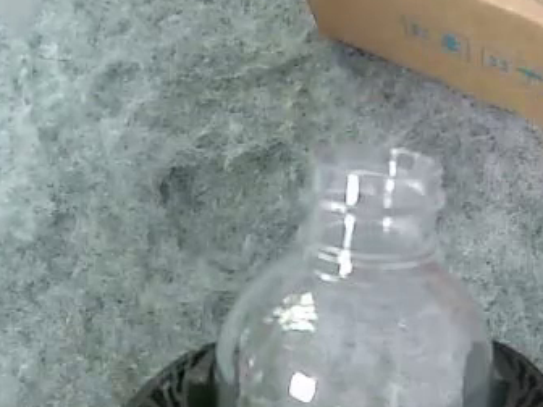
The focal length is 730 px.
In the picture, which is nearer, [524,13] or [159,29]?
[524,13]

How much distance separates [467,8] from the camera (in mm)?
185

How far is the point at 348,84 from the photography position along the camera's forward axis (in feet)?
0.792

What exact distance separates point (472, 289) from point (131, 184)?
11.7cm

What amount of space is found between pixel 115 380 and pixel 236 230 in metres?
0.060

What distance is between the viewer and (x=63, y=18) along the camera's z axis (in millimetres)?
279

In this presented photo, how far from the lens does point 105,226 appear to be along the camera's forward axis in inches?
9.86

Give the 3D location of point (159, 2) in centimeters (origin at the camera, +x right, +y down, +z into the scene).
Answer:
(-3.8, -7.0, 26.9)

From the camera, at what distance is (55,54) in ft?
0.907

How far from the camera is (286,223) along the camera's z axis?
230 millimetres

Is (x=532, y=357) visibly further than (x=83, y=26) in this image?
No

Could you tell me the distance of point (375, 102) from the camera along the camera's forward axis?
0.777 ft

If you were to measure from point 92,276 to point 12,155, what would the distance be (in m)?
0.055

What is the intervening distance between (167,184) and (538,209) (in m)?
0.119

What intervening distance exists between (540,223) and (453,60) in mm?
56

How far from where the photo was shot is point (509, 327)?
0.202 metres

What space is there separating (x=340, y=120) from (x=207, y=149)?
0.144 ft

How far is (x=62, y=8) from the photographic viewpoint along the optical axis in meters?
0.281

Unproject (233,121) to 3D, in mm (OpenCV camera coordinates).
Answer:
(-12, -26, 244)

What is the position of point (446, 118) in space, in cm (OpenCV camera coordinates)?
(5.6, -2.8, 23.1)
